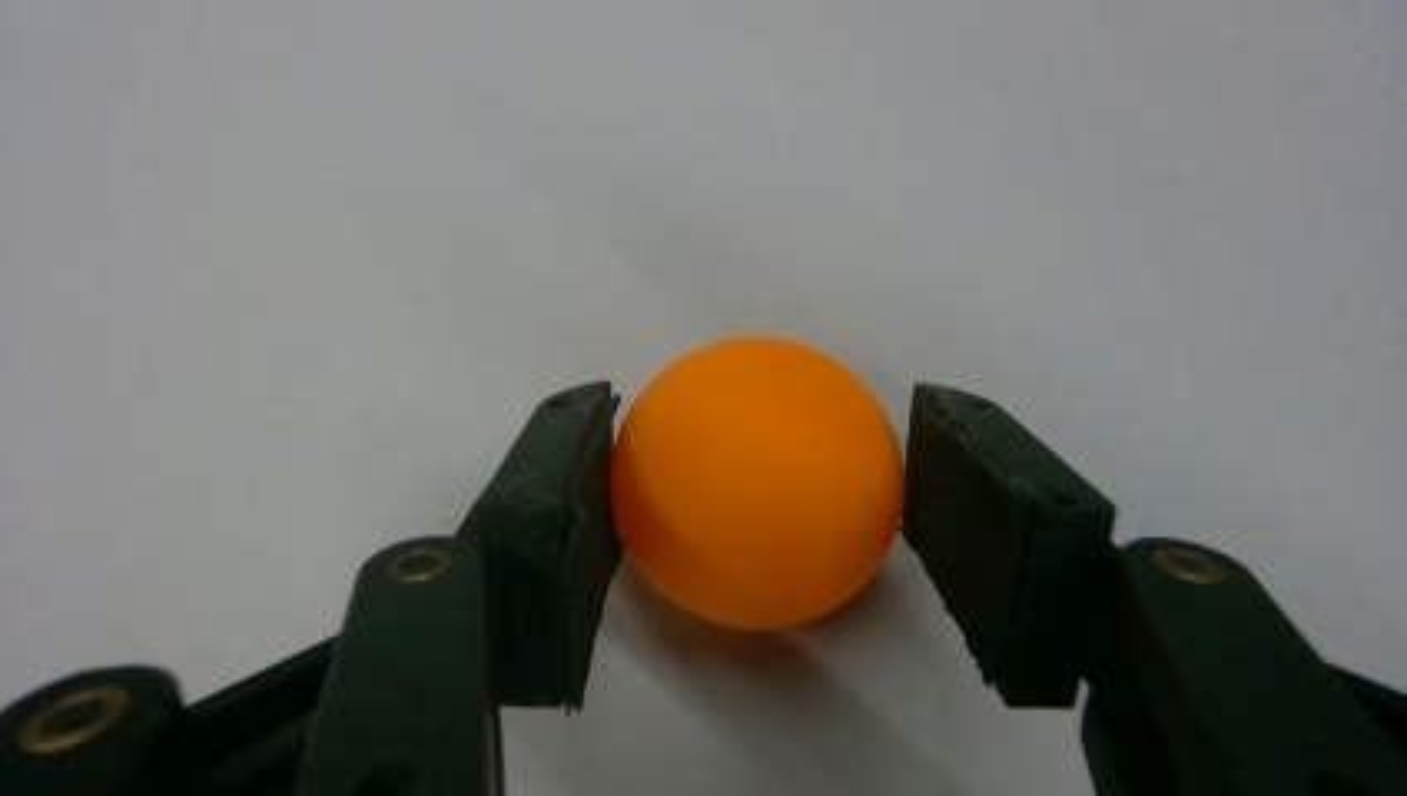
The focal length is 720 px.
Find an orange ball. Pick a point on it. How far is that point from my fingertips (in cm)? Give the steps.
Where the fingertips would meet: at (759, 439), depth ≈ 11.2 cm
Orange ball: at (758, 462), depth ≈ 8.0 cm
Ahead = object depth − fingertip depth = 8.0 − 11.2 = -3.2 cm
Right of the fingertips ≈ -0.3 cm
Down from the fingertips ≈ 0.1 cm
Total distance = √(ahead² + right² + down²) = √((-3.2)² + (-0.3)² + 0.1²) = 3.2 cm
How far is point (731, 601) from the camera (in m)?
0.08
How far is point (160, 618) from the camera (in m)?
0.11
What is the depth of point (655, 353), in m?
0.13
